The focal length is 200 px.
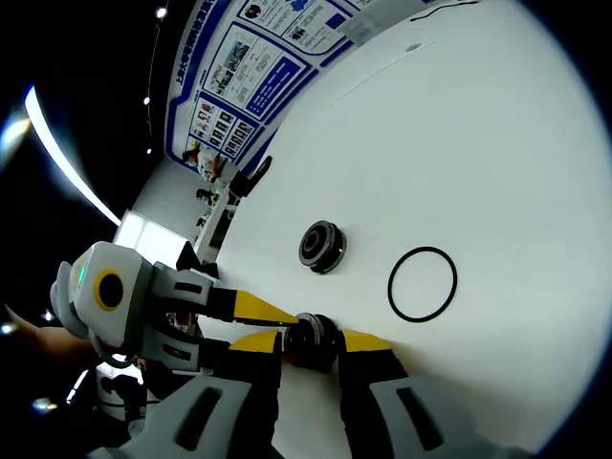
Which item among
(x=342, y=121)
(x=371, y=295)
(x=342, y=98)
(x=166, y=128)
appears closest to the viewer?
(x=371, y=295)

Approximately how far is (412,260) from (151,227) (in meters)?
4.631

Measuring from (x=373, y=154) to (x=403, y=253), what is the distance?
0.119 m

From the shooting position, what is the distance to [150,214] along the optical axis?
130.03 inches

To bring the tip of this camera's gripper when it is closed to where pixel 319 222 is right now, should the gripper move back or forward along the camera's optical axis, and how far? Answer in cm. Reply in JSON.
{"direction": "forward", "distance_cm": 5.0}

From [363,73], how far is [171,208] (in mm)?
4459

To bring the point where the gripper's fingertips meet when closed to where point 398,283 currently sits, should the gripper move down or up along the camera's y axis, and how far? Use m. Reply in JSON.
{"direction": "up", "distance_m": 0.034}

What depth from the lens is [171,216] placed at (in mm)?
3564

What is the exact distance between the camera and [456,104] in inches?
4.55

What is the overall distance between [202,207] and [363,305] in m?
4.536

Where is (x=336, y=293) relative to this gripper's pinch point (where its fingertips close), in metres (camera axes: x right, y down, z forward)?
(0.016, -0.020, 0.024)

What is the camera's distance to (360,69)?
376mm

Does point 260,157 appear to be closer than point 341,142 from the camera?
No

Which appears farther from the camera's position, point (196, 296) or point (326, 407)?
point (196, 296)

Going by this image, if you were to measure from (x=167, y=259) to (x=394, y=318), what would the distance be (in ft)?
14.666

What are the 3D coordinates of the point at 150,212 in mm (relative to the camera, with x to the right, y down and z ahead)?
(-3360, -525, 3302)

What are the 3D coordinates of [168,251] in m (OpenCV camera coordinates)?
(-2.911, 0.296, 3.460)

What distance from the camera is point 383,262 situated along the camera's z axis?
12.7 cm

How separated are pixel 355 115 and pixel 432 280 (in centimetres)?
27.4

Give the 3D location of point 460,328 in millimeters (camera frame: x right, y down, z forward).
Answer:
(72, 43, 70)

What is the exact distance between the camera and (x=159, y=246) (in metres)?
3.352

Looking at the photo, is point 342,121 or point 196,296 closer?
point 196,296

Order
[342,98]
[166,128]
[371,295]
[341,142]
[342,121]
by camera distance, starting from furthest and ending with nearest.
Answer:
[166,128]
[342,98]
[342,121]
[341,142]
[371,295]

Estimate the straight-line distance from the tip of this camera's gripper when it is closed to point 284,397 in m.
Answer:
0.081

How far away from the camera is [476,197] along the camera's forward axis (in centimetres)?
8.7

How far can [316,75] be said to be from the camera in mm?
1641

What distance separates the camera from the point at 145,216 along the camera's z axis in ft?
10.612
